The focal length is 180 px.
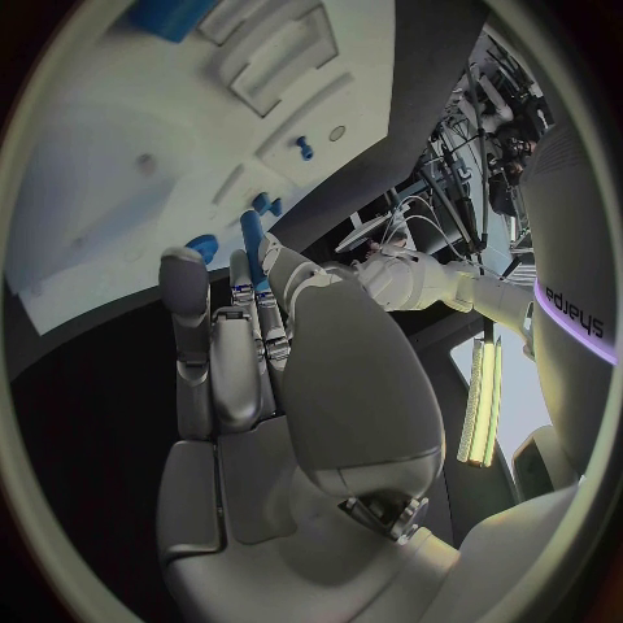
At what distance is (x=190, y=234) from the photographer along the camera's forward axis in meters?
0.188

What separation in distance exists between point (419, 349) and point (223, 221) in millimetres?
2867

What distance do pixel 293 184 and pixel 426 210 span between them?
1.479 metres

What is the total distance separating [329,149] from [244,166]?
4.48 inches

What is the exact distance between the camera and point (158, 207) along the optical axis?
0.118m

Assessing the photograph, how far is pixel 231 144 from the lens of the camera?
11.8 centimetres

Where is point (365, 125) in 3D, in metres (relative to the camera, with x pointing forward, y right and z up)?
(0.173, 0.078, 0.197)

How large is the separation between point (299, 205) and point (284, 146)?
0.592ft

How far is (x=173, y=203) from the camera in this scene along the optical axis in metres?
0.128

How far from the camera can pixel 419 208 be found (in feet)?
3.988

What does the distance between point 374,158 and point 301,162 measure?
0.655 feet

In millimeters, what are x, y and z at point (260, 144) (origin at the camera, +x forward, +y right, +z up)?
(136, -45, 129)

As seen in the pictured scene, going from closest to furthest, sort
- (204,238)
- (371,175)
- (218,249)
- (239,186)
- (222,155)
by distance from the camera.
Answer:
(222,155)
(239,186)
(204,238)
(218,249)
(371,175)

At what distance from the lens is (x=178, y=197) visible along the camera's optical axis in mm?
128

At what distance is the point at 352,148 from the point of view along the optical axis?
215mm

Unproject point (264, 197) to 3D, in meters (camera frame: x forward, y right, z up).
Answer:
(0.201, -0.054, 0.115)

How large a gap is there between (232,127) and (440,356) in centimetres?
282.4

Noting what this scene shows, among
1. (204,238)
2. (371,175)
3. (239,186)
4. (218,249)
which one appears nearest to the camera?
(239,186)

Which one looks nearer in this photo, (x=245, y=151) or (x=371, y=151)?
(x=245, y=151)

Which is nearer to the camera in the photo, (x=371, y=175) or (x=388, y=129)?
(x=388, y=129)

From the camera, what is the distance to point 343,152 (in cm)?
21.4

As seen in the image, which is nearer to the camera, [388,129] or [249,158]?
[249,158]

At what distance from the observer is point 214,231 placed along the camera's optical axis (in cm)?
22.2
